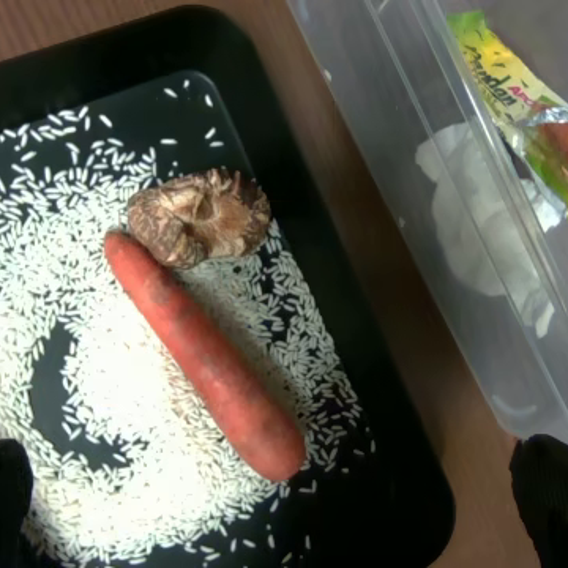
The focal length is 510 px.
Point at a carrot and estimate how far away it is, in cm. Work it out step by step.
Pixel: (257, 425)
Opposite edges: (105, 237), (294, 472)
Span in the image = sqrt((294 - 105)^2 + (472 - 237)^2) = 302 px
True span: about 13.5 cm
Distance from the camera = focal length * true span / span in the image = 510 * 13.5 / 302 = 22.8 cm
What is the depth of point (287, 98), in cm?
26.5
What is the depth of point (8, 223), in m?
0.22
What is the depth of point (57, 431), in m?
0.23
